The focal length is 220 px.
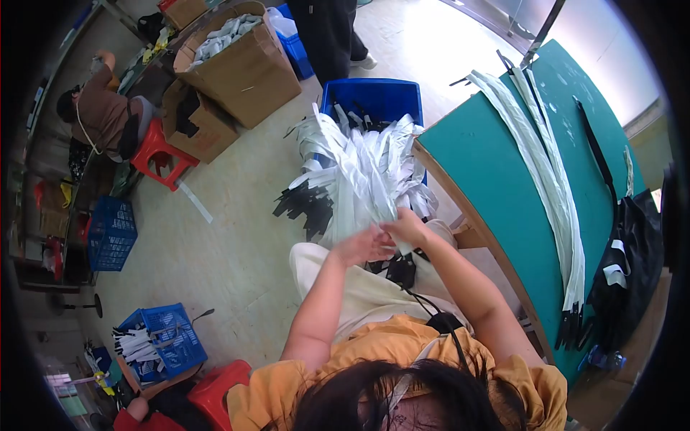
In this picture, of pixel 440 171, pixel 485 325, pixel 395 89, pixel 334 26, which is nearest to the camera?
pixel 485 325

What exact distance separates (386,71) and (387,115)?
0.538 metres

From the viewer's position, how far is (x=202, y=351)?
3.650 ft

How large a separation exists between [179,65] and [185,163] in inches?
28.13

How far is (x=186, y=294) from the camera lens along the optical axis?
1.212 metres

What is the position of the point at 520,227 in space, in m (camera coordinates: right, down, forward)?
(0.382, 0.022, 0.363)

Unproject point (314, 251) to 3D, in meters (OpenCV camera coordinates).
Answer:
(-0.081, 0.095, 0.607)

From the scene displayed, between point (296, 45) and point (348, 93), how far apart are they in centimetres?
52.4

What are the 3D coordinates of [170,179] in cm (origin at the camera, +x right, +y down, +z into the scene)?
(-129.2, -28.3, 124.8)

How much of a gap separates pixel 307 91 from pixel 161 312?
178.3cm

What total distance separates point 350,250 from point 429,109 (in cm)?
111.7

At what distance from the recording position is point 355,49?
938mm

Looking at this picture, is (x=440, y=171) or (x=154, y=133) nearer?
(x=440, y=171)

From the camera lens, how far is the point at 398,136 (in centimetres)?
77.1

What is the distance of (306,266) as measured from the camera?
584 millimetres

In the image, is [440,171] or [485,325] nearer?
[485,325]

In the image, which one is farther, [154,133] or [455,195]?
[154,133]

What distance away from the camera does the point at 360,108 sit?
1.026 m

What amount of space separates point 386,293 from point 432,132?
1.258 ft

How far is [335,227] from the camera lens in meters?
0.658

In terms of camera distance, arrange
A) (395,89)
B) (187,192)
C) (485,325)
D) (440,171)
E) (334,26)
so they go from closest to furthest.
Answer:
(485,325)
(440,171)
(334,26)
(395,89)
(187,192)

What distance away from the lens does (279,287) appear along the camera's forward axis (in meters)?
1.140

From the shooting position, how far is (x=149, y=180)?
132.1 cm
